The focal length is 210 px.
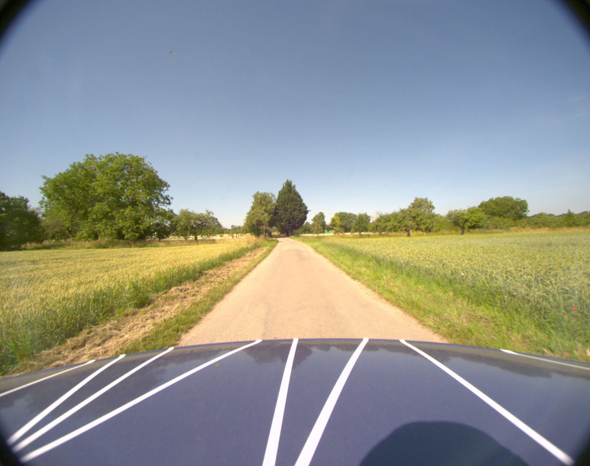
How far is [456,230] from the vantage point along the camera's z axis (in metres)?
49.6

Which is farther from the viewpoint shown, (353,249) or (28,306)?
(353,249)

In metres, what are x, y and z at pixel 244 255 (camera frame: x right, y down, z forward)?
(-3.60, 1.38, 14.39)

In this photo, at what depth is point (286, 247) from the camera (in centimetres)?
2301

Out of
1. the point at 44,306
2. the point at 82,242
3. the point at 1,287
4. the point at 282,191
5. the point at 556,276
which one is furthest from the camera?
the point at 282,191

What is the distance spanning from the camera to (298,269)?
31.4 feet

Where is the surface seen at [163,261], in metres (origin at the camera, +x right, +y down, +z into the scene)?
(-6.73, 1.32, 10.48)

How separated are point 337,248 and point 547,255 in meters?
9.45

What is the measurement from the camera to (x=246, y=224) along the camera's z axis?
3523 cm

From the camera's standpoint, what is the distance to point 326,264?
1087cm

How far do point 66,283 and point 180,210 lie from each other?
2875 centimetres

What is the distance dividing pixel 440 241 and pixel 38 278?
75.8ft

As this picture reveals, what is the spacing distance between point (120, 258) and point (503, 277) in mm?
18316

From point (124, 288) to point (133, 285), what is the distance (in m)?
0.33

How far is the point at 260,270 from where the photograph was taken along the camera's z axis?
9.46 metres

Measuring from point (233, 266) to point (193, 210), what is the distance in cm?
2779

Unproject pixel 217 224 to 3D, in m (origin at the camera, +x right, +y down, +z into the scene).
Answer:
(-13.63, -1.81, 35.83)

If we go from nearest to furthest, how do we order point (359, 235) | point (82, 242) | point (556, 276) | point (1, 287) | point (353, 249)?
point (556, 276) → point (1, 287) → point (353, 249) → point (82, 242) → point (359, 235)

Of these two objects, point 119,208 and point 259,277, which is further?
point 119,208

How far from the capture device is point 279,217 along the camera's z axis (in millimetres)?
65160

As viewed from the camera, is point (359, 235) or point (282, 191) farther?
point (282, 191)

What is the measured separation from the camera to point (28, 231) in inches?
1032

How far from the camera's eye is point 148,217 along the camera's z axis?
30.6 metres
